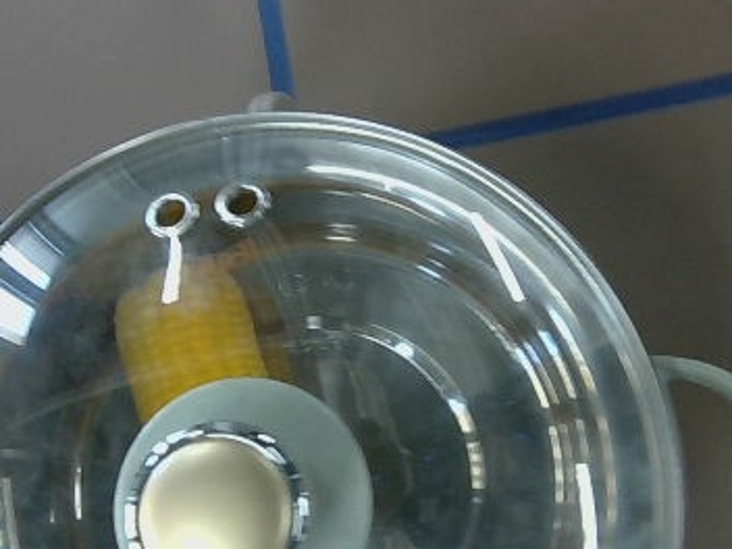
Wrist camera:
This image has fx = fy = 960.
Along the optical axis, pixel (564, 171) lies beyond pixel (572, 269) by fourteen centimetres.
The picture puts pixel (593, 298) at a depth of twenty-eight centimetres.
Taking pixel (211, 202) as the reference, pixel (518, 109) is farther away by twelve centimetres.
Seen from the camera, pixel (533, 448) lies at a depth of thirty-three centimetres.
Pixel (283, 73) sits forty-five centimetres from the camera.
